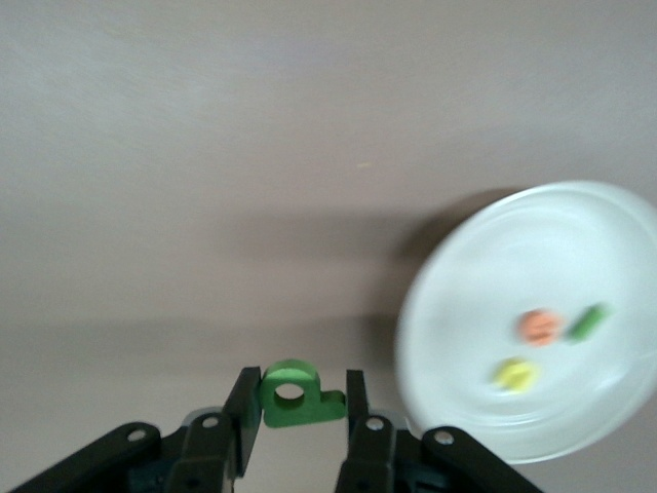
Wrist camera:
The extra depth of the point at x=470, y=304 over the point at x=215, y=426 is 15.3 centimeters.
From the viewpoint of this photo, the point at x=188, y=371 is 25.9 centimeters away.
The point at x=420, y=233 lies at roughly 25.7 centimeters from the camera.
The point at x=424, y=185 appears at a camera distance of 25.1 centimeters.
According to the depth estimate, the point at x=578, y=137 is 25.7 centimeters from the camera.
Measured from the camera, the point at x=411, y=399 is 26.3 centimeters away.
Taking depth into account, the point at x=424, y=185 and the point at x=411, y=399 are 14.0 centimeters apart.
